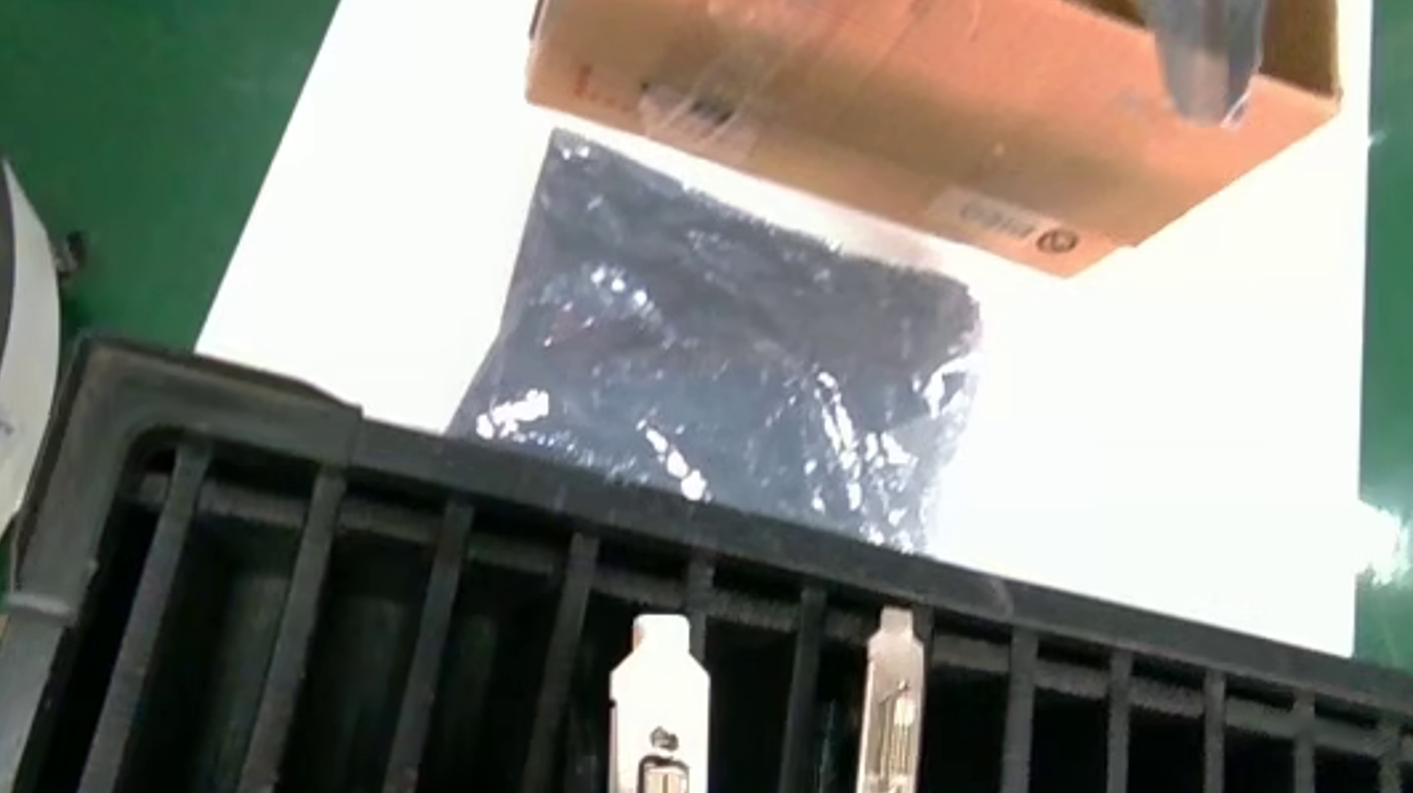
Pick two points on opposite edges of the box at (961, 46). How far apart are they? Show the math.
True span ≈ 33.1 cm
Endpoints: (533, 46), (1334, 46)
Span in pixels = 1334 − 533 = 801 px
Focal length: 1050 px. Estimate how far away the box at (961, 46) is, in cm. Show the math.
Distance = focal length × true span ÷ span in pixels = 1050 × 33.1 ÷ 801 = 43.4 cm
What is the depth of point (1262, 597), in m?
0.538
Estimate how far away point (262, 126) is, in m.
1.186
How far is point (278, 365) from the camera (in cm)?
44.6
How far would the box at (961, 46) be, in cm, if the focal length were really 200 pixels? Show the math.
Distance = focal length × true span ÷ span in pixels = 200 × 33.1 ÷ 801 = 8.3 cm
